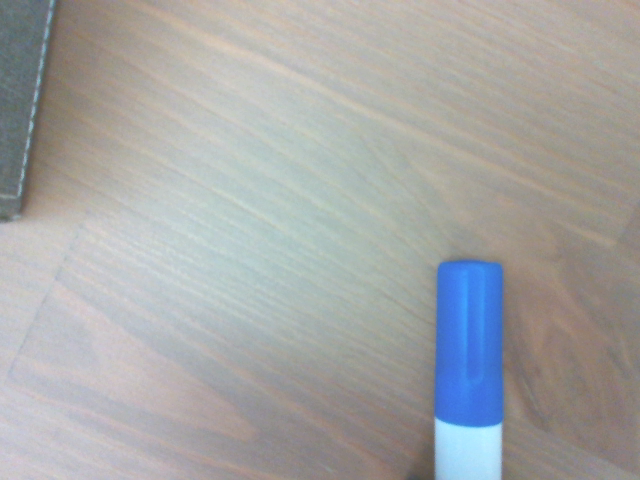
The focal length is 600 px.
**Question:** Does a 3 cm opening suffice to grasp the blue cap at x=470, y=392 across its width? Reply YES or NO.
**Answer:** YES

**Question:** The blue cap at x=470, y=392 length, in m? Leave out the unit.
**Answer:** 0.037

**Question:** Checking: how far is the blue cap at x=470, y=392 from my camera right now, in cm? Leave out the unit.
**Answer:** 13.7

